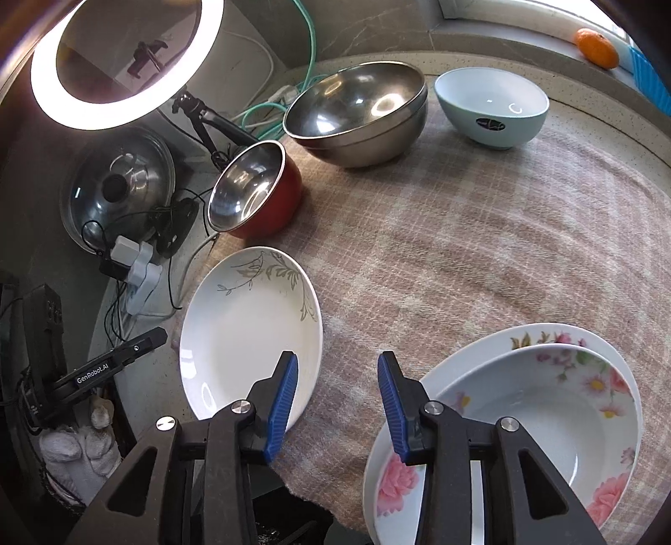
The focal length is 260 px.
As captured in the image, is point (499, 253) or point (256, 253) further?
point (256, 253)

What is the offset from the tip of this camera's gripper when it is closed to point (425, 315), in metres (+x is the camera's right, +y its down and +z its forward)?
(0.063, -0.019, 0.049)

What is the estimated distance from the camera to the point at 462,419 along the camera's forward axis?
0.224 feet

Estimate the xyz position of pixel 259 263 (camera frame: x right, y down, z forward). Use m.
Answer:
(-0.074, -0.027, 0.240)

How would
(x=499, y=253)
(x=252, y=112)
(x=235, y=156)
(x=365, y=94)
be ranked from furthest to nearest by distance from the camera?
(x=235, y=156) → (x=252, y=112) → (x=365, y=94) → (x=499, y=253)

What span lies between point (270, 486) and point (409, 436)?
19.3 centimetres

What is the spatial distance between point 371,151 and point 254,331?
0.636 ft

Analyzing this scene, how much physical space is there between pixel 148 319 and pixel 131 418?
0.217 m

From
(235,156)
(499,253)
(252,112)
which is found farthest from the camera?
(235,156)

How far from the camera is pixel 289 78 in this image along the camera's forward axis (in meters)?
0.448

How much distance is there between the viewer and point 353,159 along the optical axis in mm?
206

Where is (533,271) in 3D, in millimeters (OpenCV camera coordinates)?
(142, -14, 148)

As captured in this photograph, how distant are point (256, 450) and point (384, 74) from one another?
0.313 meters

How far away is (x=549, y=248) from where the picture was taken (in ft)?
0.475

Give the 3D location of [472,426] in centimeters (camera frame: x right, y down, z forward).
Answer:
(4.5, 4.4, 6.9)

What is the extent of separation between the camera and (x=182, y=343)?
0.807 feet

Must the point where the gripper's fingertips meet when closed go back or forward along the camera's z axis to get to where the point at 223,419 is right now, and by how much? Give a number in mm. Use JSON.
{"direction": "back", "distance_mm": 61}

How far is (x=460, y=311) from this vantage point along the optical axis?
167mm

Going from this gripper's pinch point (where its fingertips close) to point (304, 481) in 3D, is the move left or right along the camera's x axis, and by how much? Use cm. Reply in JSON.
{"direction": "left", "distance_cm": 2.7}

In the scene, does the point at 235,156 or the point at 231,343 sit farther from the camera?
the point at 235,156

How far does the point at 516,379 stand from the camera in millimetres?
112

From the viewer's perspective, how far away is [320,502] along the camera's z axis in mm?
163

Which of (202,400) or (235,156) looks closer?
(202,400)

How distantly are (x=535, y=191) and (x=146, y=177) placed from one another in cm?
69.0

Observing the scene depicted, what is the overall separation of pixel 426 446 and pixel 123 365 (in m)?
0.232

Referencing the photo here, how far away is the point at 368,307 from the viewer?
7.83 inches

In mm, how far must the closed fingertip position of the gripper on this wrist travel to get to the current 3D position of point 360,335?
68
